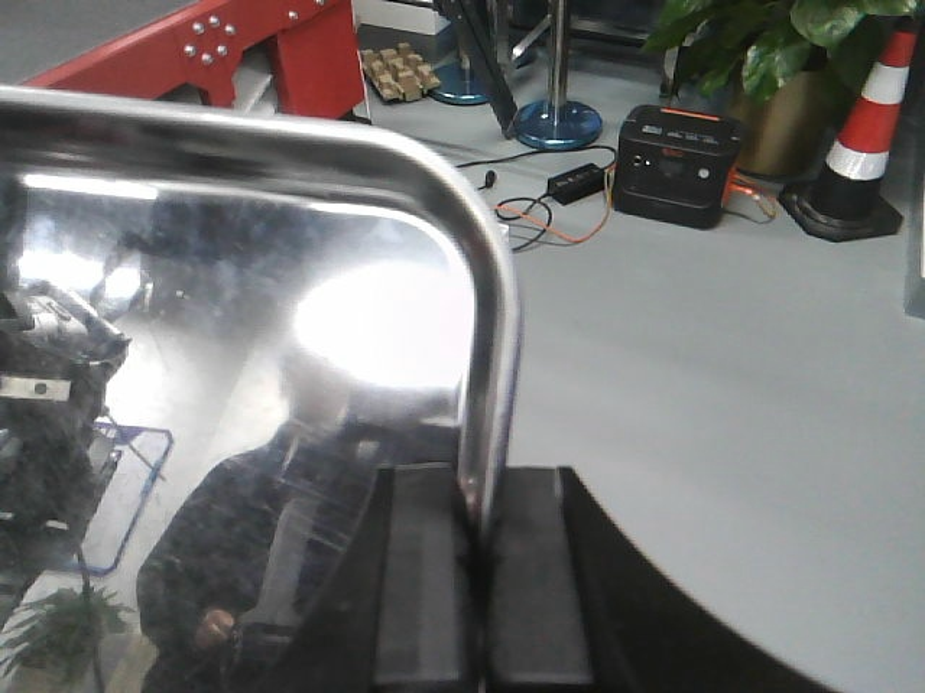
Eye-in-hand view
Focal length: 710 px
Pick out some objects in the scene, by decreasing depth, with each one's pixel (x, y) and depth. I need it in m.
1. black power adapter: [577, 184], 2.016 m
2. orange traffic cone: [844, 202], 1.839 m
3. potted green plant: [789, 68], 1.729 m
4. red metal beam: [312, 44], 1.462 m
5. potted green plant: [58, 635], 0.211 m

